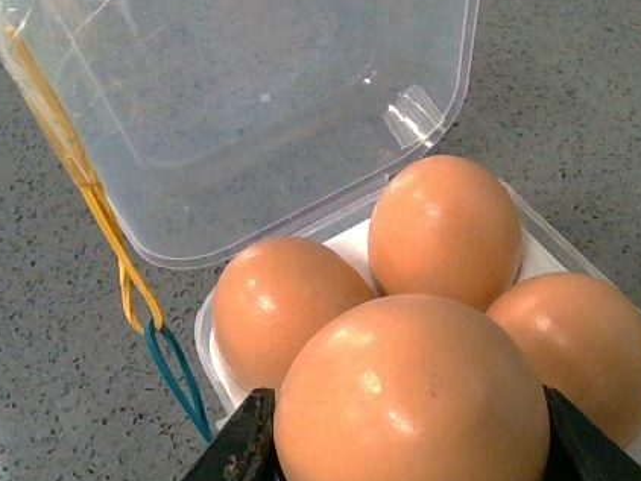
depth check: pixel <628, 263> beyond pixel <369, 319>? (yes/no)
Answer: yes
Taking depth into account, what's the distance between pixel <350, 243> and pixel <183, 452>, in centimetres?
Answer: 8.0
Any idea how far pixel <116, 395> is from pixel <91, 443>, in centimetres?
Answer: 1.7
